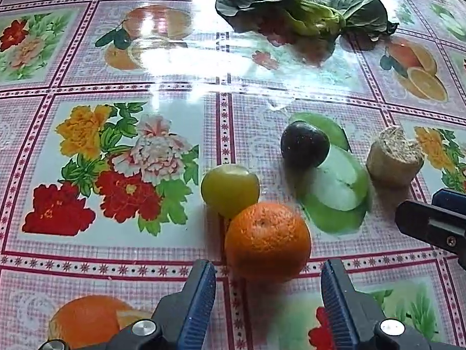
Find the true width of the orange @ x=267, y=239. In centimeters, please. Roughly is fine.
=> 3 centimeters
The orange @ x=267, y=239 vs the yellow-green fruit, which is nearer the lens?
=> the orange
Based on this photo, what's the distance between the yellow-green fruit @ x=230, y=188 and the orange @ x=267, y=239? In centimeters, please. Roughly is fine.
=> 3 centimeters
